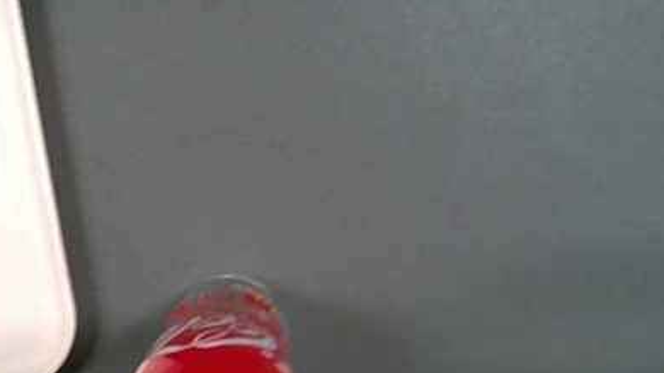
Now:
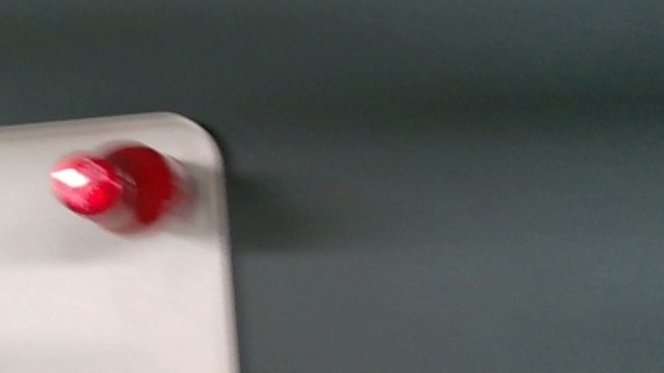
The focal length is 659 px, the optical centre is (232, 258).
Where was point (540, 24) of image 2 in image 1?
out of view
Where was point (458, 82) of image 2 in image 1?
out of view
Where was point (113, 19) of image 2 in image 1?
out of view
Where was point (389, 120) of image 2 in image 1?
out of view
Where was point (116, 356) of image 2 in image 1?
out of view
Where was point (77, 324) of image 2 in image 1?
out of view
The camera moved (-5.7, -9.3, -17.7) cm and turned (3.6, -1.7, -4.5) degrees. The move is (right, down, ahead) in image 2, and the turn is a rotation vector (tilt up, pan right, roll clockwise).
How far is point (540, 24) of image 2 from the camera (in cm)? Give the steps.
Same point in image 1: out of view, so can't triangulate
Depth ≈ 44.4 cm
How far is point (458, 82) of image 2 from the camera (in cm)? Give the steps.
Same point in image 1: out of view, so can't triangulate
Depth ≈ 44.9 cm
